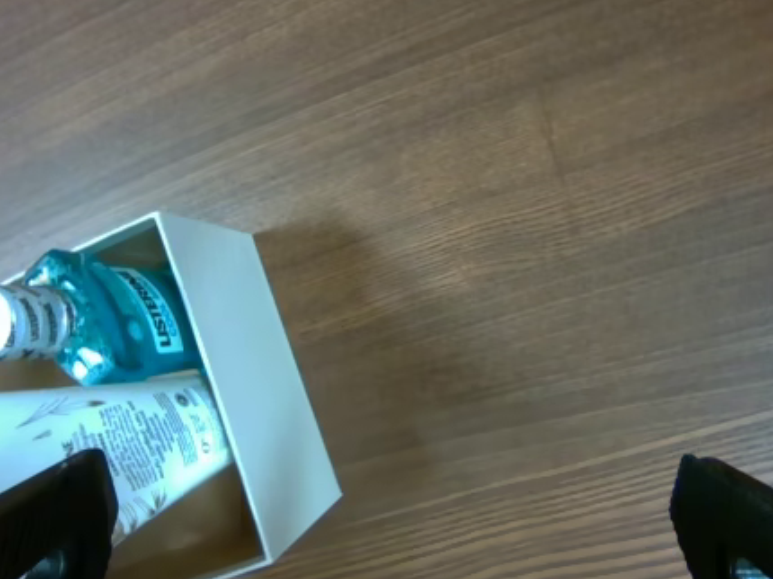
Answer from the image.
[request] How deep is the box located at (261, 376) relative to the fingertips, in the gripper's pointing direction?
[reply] 20.5 cm
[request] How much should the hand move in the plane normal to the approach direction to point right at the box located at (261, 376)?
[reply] 8.5 cm left and 12.5 cm down
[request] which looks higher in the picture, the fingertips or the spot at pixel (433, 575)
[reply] the fingertips
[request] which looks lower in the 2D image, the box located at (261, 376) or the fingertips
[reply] the fingertips
